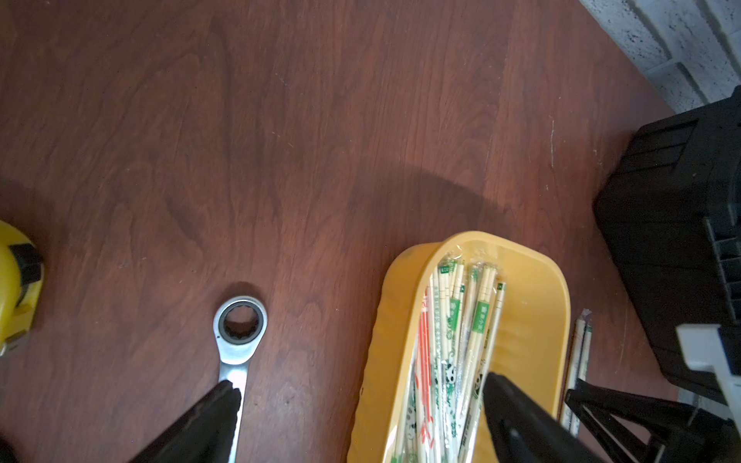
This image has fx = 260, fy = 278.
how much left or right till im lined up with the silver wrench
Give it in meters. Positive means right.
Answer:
-0.081
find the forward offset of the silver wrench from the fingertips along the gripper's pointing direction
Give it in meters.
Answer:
0.052
